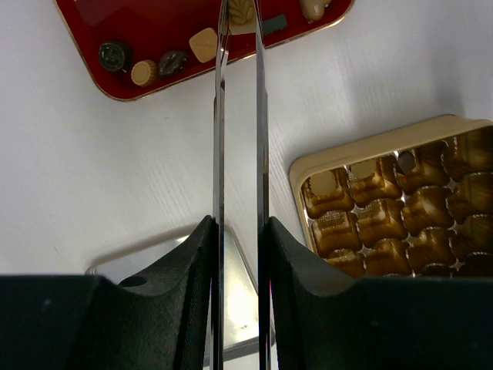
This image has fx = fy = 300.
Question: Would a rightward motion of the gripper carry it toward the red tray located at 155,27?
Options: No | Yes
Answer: No

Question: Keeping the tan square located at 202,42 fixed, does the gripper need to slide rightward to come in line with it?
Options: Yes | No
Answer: No

